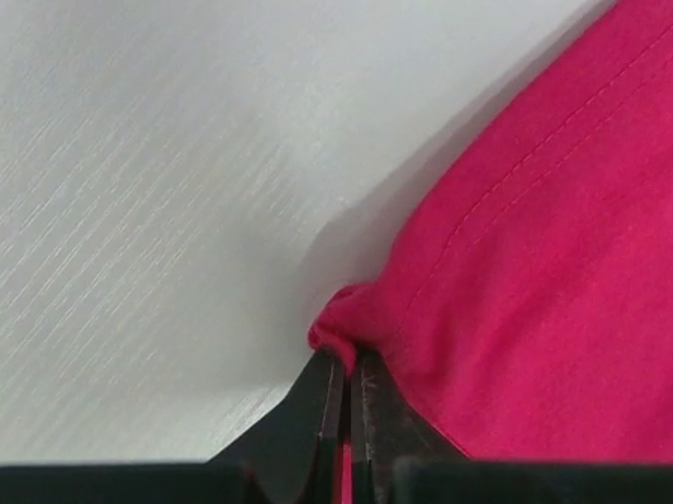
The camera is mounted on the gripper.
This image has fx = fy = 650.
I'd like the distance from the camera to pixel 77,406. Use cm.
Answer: approx. 14.1 centimeters
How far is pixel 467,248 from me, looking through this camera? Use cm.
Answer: approx. 15.1 centimeters
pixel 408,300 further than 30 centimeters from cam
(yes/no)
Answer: no
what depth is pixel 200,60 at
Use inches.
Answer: approx. 5.1 inches
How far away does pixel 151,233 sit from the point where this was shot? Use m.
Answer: approx. 0.135 meters
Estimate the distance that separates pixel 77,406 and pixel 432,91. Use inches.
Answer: approx. 4.1 inches
